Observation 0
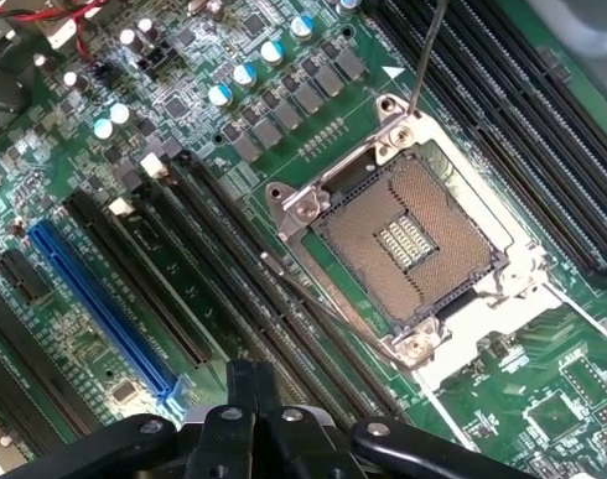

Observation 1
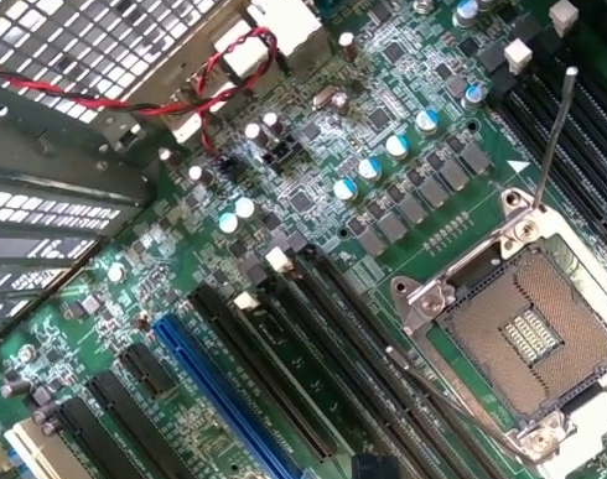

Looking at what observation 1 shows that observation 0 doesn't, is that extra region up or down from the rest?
up
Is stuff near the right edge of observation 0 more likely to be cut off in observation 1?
yes
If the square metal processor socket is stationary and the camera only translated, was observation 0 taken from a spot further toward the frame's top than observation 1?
no
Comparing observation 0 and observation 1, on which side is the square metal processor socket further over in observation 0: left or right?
left
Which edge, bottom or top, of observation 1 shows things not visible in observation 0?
top
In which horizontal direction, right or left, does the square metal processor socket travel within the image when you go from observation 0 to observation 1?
right
